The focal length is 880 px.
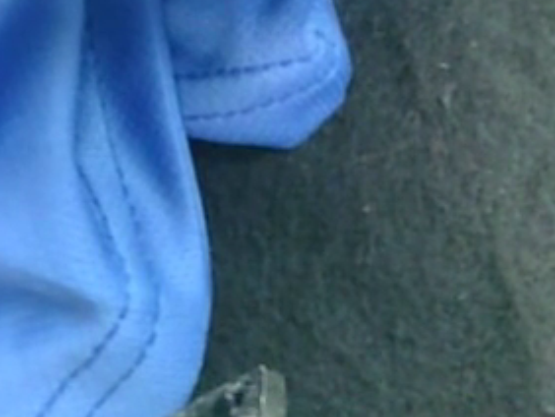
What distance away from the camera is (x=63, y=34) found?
134 mm

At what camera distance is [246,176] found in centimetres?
15.3

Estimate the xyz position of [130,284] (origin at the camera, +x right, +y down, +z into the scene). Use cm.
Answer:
(-2.2, 1.2, 13.6)

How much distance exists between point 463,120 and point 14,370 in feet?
0.271

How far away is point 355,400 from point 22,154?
6.4 cm

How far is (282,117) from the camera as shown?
0.489 feet

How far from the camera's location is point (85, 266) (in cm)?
13.5

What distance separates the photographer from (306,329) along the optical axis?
0.148 metres

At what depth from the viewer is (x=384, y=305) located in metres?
0.147

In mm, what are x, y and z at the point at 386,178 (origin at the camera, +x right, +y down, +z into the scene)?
(19, -5, 150)

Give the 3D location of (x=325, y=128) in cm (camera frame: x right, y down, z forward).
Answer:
(0.8, -1.4, 15.3)

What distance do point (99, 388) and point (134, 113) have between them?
0.042 metres

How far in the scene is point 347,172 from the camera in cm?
15.1

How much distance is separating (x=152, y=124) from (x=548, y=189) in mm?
66

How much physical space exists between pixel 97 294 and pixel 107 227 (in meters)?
0.010

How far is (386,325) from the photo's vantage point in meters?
0.146

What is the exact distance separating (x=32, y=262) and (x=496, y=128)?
7.8 cm

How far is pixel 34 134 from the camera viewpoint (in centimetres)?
13.4
